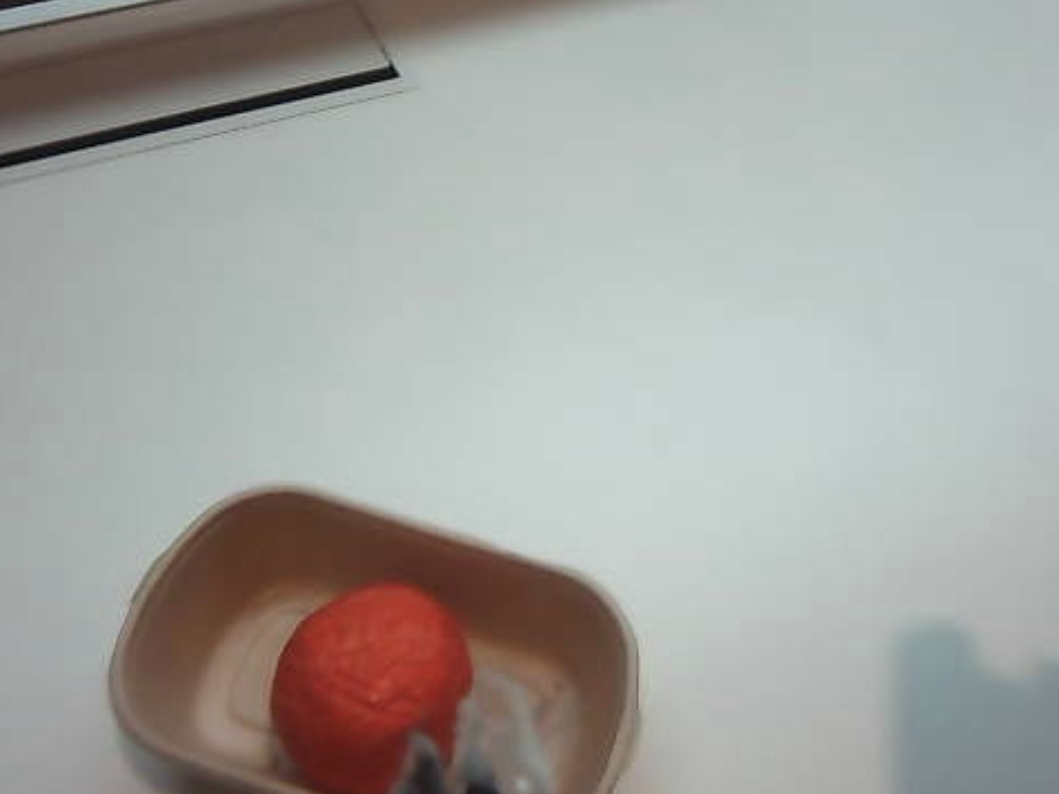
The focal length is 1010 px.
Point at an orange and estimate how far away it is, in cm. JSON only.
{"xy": [368, 690], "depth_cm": 33.9}
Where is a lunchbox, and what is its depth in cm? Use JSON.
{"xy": [174, 614], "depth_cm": 39.5}
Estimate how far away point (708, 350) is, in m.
0.53
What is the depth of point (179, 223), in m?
0.57
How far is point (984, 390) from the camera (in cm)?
52.3
